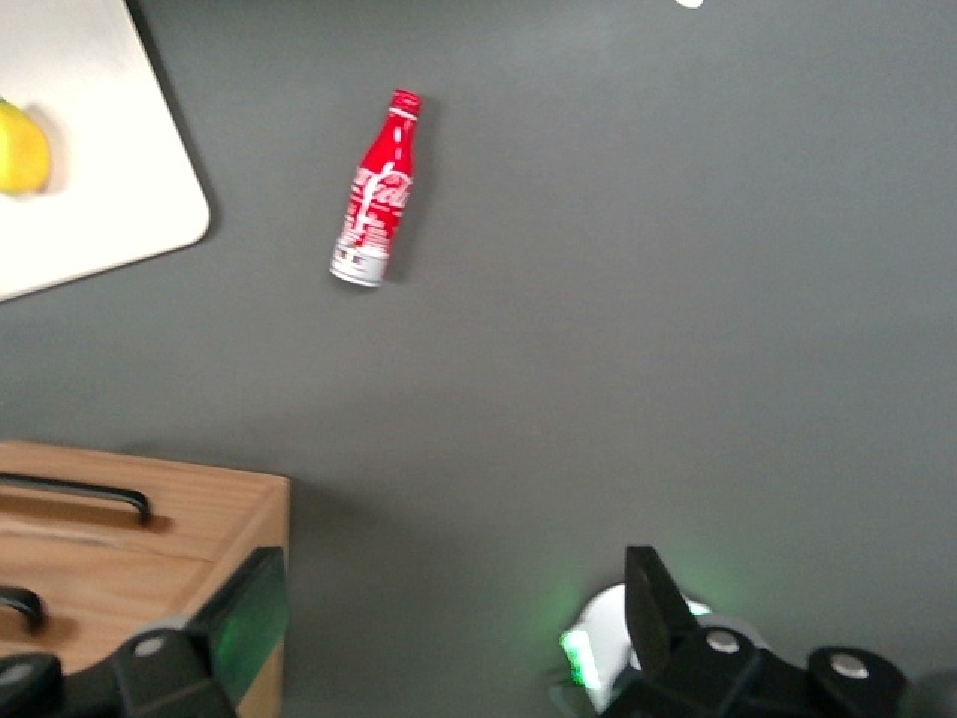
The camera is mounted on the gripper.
[request] Compared with 0.12 m, is the bottle narrower? Yes or no?
[reply] Yes.
[request] Going by the image alone, is the lemon on the right or the left of the bottle?
[reply] left
